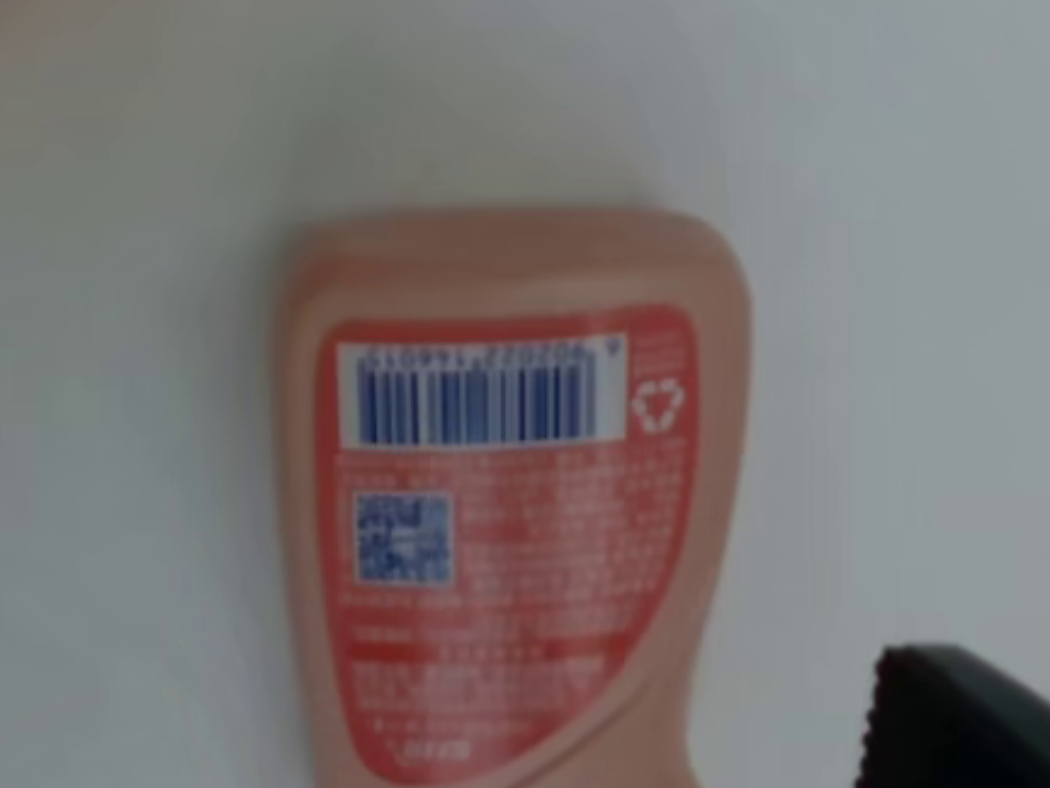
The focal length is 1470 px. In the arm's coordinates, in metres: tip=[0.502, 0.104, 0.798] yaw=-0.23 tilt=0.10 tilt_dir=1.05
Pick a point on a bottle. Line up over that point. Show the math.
Bottle: pixel (511, 392)
Spot straight below the gripper: (346, 523)
Offset right in the picture ~ 0.017 m
Offset up in the picture ~ 0.015 m
Picture right, in the arm's axes = (cos(yaw), sin(yaw)) = (cos(-0.23), sin(-0.23)) = (0.974, -0.228)
Picture up, in the arm's axes = (-sin(yaw), cos(yaw)) = (0.228, 0.974)
Move = offset right * picture right + offset up * picture up = 0.017 * (0.974, -0.228) + 0.015 * (0.228, 0.974) = (0.020, 0.011) m
Goal = tip + move = (0.502, 0.104) + (0.020, 0.011) = (0.522, 0.115) m
Length of the move = sqrt(0.020**2 + 0.011**2) = 0.023 m
Lined up before moving (within 0.02 m)? 0.023 >= 0.02, so no
